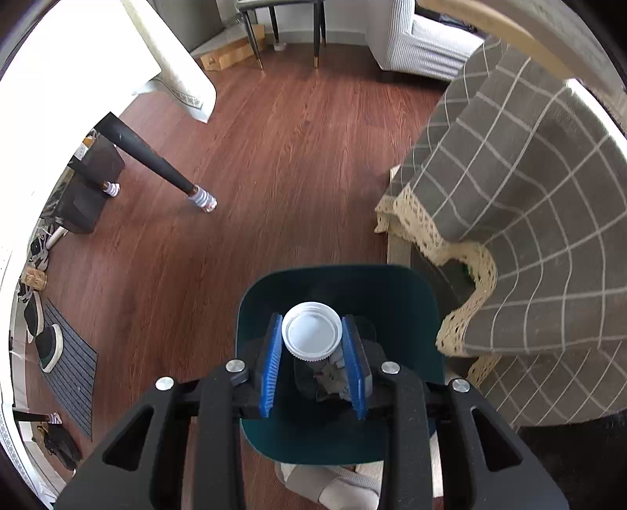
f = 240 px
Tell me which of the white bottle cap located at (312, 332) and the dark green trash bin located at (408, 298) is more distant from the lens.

the dark green trash bin

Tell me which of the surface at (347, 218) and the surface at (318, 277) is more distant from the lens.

the surface at (347, 218)

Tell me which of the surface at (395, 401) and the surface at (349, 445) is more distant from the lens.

the surface at (349, 445)

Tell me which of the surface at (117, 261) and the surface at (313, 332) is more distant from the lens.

the surface at (117, 261)

